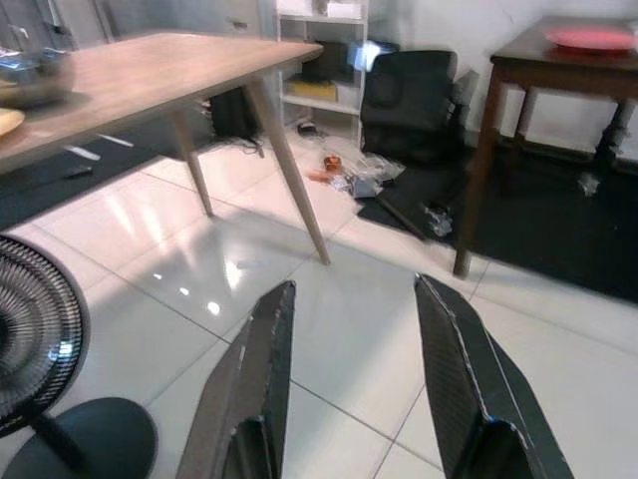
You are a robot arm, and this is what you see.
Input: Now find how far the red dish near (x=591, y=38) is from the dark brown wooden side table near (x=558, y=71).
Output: 11.8 centimeters.
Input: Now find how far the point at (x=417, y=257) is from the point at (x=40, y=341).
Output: 99.8 centimeters.
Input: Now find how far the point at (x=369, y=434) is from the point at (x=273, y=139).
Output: 72.6 centimeters.
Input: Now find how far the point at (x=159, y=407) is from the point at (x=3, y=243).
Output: 48.8 centimeters.
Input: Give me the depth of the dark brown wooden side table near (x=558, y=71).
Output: 85.5 centimeters.
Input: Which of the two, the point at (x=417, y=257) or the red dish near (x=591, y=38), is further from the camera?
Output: The point at (x=417, y=257).
